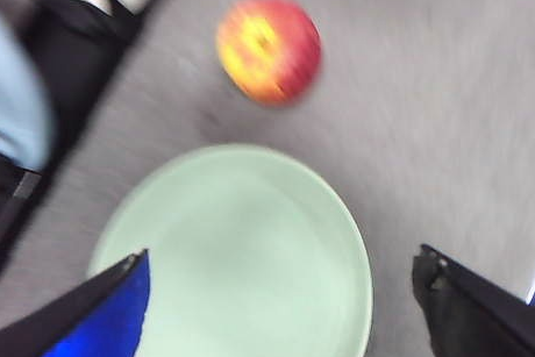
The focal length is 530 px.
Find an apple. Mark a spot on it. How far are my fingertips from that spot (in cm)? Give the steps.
Where the fingertips would meet: pixel (282, 264), depth ~ 13.3 cm
Apple: pixel (269, 47), depth ~ 36.0 cm
Ahead = object depth - fingertip depth = 36.0 - 13.3 = 22.7 cm
Right of the fingertips ~ -0.9 cm
Down from the fingertips ~ -10.3 cm
Straight-line distance = sqrt(ahead**2 + right**2 + down**2) = sqrt(22.7**2 + (-0.9)**2 + (-10.3)**2) = 24.9 cm
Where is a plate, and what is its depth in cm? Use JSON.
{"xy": [240, 285], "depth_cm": 37.4}
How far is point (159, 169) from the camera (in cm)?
43.0
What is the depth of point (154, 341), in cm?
37.9
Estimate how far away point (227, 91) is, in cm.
43.6
